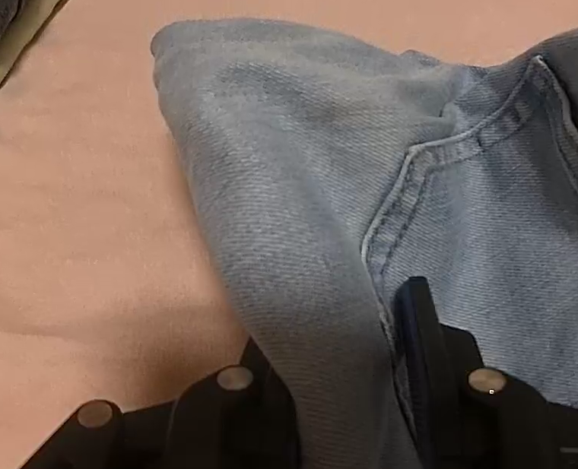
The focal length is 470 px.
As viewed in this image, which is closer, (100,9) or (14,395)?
(14,395)

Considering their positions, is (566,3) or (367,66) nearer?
(367,66)

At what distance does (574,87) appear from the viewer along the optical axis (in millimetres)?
98

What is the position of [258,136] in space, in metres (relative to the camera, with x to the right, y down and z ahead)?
(-0.007, -0.021, 0.098)

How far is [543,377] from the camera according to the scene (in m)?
0.105

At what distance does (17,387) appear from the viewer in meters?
0.136

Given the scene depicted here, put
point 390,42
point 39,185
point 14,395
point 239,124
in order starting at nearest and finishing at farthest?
point 239,124 → point 14,395 → point 39,185 → point 390,42

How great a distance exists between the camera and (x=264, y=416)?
0.080 metres

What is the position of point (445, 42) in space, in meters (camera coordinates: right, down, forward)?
(0.085, -0.106, 0.232)

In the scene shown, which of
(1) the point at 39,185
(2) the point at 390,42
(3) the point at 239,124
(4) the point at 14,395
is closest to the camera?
(3) the point at 239,124

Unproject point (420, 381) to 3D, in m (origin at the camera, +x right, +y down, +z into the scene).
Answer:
(0.023, 0.028, 0.081)

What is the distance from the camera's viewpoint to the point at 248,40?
112 mm

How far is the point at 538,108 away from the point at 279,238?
7.7 centimetres

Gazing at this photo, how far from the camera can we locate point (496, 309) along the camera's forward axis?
11.3 centimetres

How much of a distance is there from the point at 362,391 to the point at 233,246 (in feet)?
0.124

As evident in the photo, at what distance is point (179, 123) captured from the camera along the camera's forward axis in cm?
10.6

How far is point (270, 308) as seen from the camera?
0.293 feet

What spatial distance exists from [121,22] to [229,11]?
0.216 ft

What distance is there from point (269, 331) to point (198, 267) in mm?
78

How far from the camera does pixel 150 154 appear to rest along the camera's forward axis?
0.190 metres

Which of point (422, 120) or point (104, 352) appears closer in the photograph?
point (422, 120)

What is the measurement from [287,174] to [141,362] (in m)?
0.086
